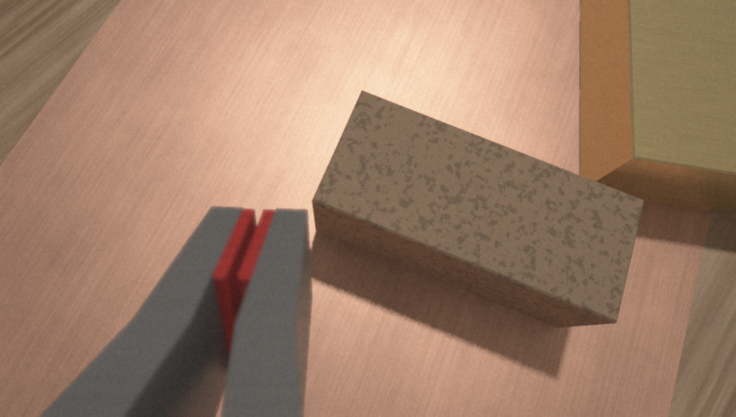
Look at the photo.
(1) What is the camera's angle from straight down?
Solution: 17°
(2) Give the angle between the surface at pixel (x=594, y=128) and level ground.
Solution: 90°
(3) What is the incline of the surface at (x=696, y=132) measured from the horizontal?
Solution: 0°
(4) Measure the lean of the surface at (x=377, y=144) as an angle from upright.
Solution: 90°
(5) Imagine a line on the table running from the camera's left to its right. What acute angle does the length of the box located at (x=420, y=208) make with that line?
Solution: 21°
